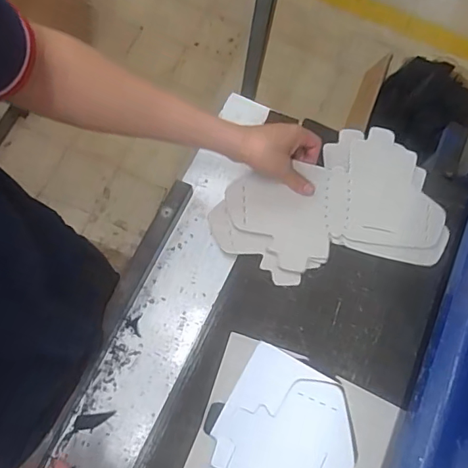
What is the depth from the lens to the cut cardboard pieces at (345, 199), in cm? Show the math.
Edge pixels: (215, 240), (441, 206)
Actual size across the line of sight ≈ 30.8 cm
Size in pixels = √((441 - 215)² + (240 - 206)²) = 229 px
Focal length ≈ 470 px
Depth = focal length · actual size / size in pixels = 470 · 30.8 / 229 = 63.2 cm
